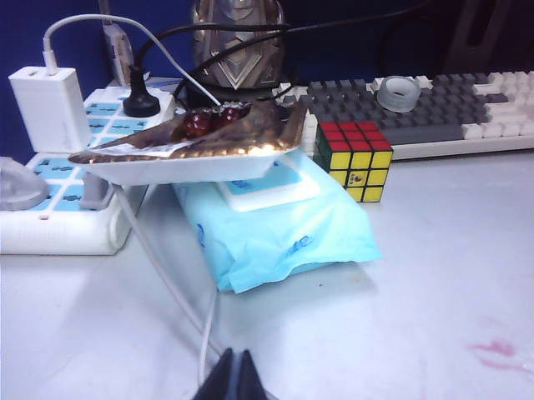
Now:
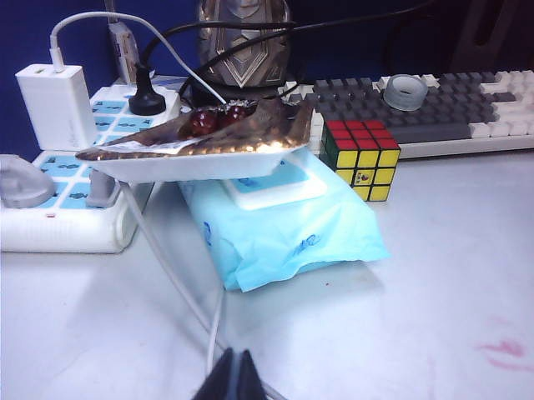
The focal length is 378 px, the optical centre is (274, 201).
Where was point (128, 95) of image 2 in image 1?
[123, 97]
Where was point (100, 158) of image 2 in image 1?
[93, 161]
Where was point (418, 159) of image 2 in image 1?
[411, 160]
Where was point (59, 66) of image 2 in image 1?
[52, 68]
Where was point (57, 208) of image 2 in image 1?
[50, 211]
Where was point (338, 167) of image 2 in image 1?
[331, 168]
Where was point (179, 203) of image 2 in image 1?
[173, 205]
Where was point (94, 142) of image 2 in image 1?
[88, 144]
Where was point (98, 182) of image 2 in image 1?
[92, 184]
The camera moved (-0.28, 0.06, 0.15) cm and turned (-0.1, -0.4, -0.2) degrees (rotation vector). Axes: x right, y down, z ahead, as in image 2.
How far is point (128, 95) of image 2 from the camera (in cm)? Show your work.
Match in image 1: (123, 97)
Lens distortion: small
Without the rotation = (123, 97) rotated by (0.1, 0.4, 0.2) degrees = (126, 96)
Parallax in x = 126 - 128 = -2 px, too small to triangulate
Depth by eye ≈ 45.9 cm
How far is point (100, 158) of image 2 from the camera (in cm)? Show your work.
Match in image 1: (93, 161)
Lens distortion: small
Without the rotation = (93, 161) rotated by (0.1, 0.4, 0.2) degrees = (96, 160)
Parallax in x = 96 - 100 = -4 px, too small to triangulate
Depth by eye ≈ 21.8 cm
